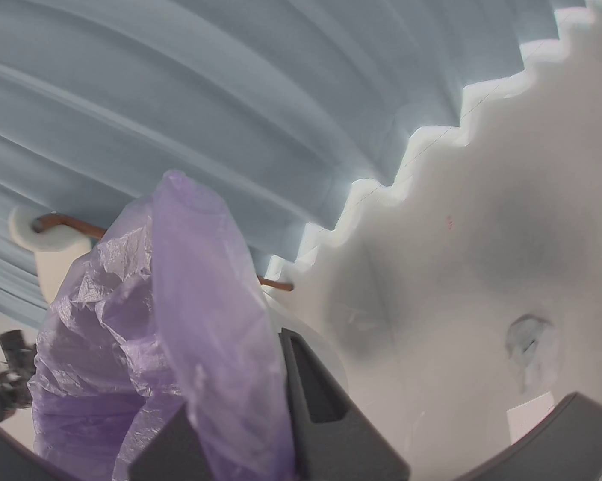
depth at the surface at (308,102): 36.5cm.
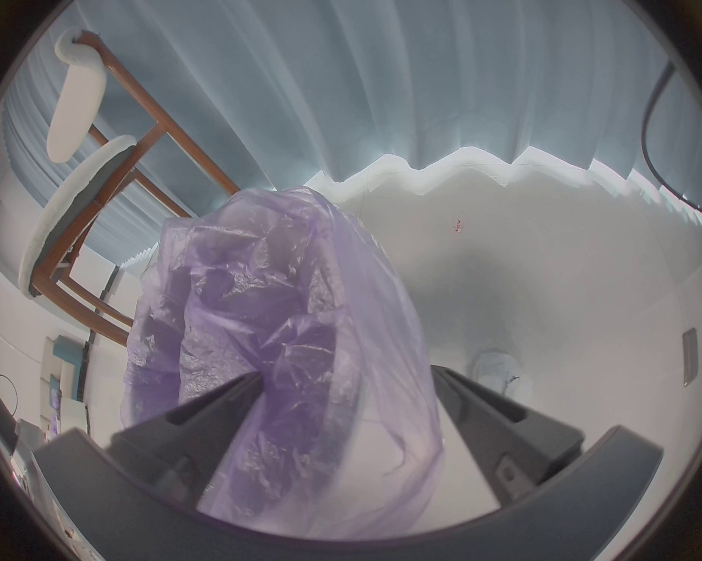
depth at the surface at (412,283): 34.6cm.
